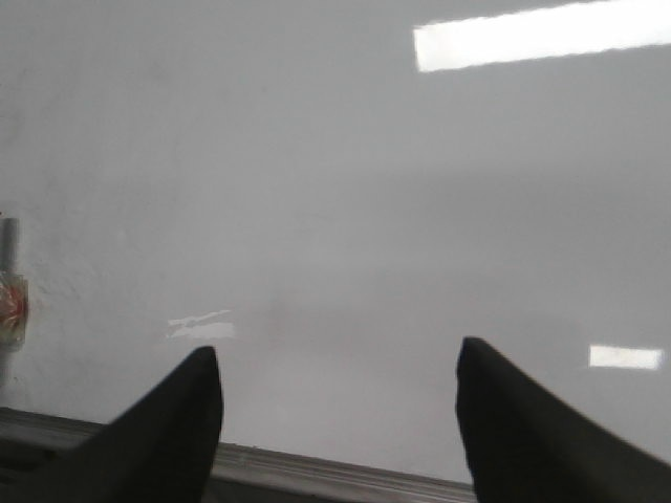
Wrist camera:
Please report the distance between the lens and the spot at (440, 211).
10.6in
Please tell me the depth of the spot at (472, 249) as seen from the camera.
10.3in
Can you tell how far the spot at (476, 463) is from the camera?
4.1in
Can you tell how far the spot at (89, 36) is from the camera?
13.6in
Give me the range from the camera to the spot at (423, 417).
10.6in
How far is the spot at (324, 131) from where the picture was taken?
11.4in
